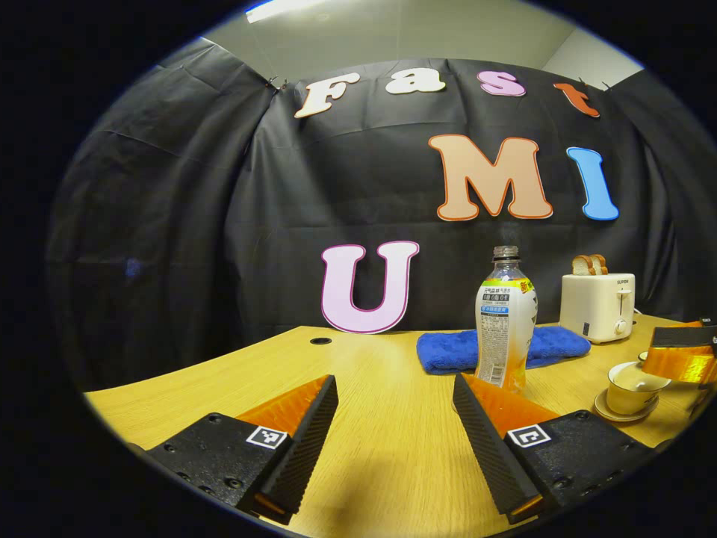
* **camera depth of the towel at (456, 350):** 37.5 centimeters
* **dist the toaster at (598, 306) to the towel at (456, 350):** 37.1 centimeters
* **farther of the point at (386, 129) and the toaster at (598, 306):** the point at (386, 129)
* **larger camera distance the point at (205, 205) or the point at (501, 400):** the point at (205, 205)
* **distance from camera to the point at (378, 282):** 73.8 centimeters
